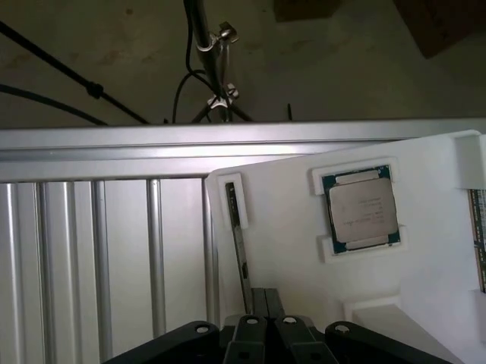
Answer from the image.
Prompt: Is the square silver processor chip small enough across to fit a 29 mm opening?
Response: no

